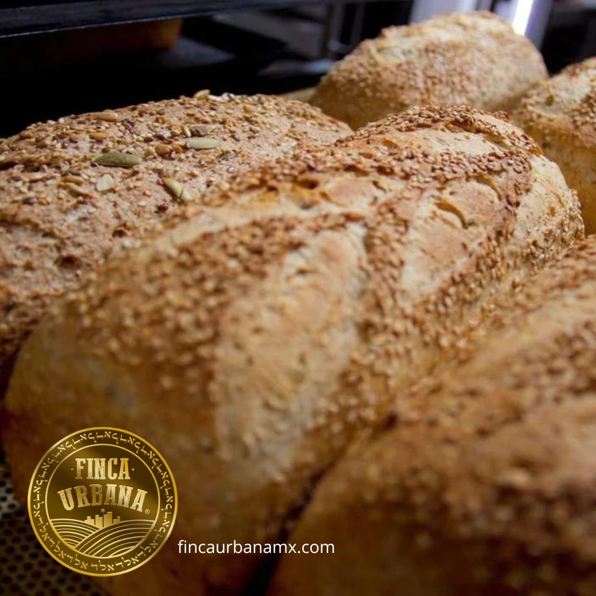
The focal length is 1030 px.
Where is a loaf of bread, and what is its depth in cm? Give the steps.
Location: (431, 69)
Edges: (315, 91), (537, 52)
Size in the image = √((537 − 315)² + (91 − 52)²) = 225 px
Actual size ≈ 13.0 cm
Depth = focal length × actual size / size in the image = 1030 × 13.0 / 225 = 59.5 cm
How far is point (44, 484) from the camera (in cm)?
32.8
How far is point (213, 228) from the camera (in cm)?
34.0
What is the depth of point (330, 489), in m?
0.303
